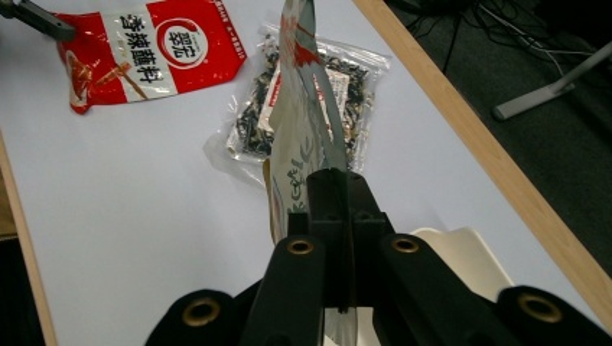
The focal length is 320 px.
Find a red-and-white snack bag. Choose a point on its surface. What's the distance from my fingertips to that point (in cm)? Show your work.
Where the fingertips would meet: pixel (330, 191), depth: about 11.2 cm
Red-and-white snack bag: pixel (158, 49), depth: about 41.0 cm
Forward = object depth - fingertip depth = 41.0 - 11.2 = 29.8 cm
Right of the fingertips: about -20.2 cm
Down from the fingertips: about -16.9 cm
Straight-line distance = sqrt(forward^2 + right^2 + down^2) = sqrt(29.8^2 + (-20.2)^2 + (-16.9)^2) = 39.8 cm
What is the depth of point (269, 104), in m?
0.387
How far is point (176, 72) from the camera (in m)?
0.402
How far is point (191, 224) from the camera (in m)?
0.333
